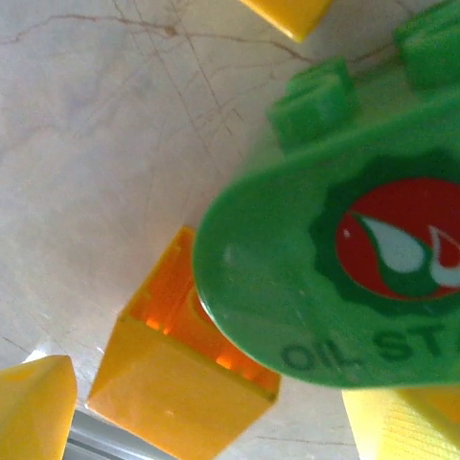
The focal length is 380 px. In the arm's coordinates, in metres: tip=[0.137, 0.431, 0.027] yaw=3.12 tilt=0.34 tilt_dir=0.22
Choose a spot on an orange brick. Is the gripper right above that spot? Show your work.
Orange brick: at (177, 393)
Spot straight below the gripper: (207, 373)
Offset right in the image ≈ -0.002 m
Offset up in the image ≈ 0.008 m (measured parallel to the ground, though from here the point appears below the landing spot)
Image right, in the arm's axes = (cos(yaw), sin(yaw)) = (cos(3.12), sin(3.12)) = (-1.000, 0.022)
Image up, in the arm's axes = (-sin(yaw), cos(yaw)) = (-0.022, -1.000)
Move = offset right * image right + offset up * image up = -0.002 * (-1.000, 0.022) + 0.008 * (-0.022, -1.000) = (0.002, -0.008) m
New position = tip + move = (0.137, 0.431) + (0.002, -0.008) = (0.139, 0.423) m
Distance to move = sqrt(0.002^2 + (-0.008)^2) = 0.008 m
Lined up (within 0.02 m)? 0.008 < 0.02, so yes
